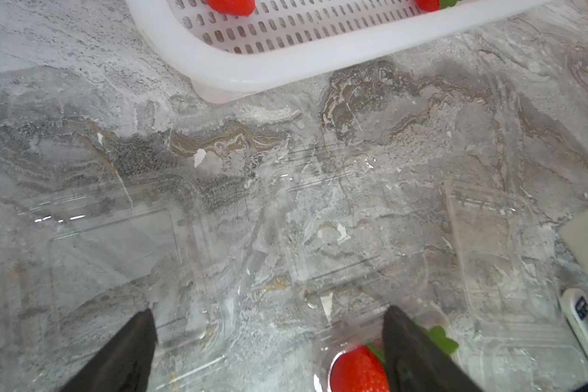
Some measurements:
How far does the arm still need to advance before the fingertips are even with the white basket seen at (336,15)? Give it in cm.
About 21.8 centimeters, forward only.
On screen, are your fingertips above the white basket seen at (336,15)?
No.
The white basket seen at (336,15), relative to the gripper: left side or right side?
Confirmed: right.
